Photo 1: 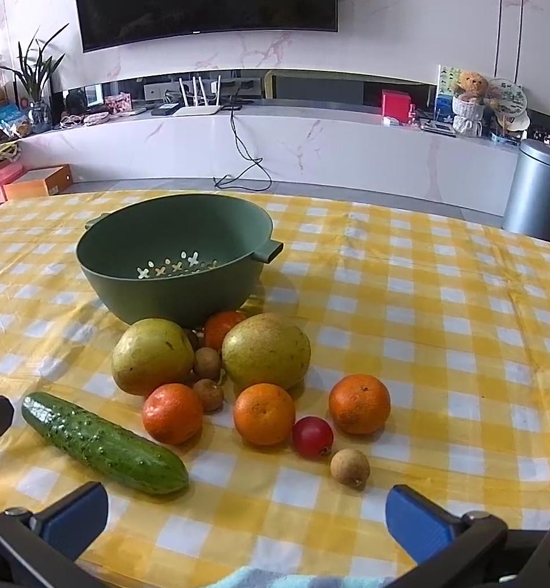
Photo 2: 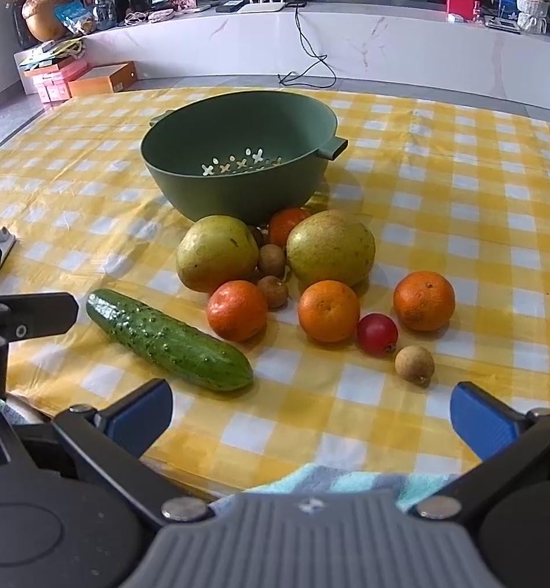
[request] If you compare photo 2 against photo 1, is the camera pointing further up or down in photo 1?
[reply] up
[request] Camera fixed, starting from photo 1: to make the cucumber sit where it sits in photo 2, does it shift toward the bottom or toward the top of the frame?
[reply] toward the top
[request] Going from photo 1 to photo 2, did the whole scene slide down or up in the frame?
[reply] up
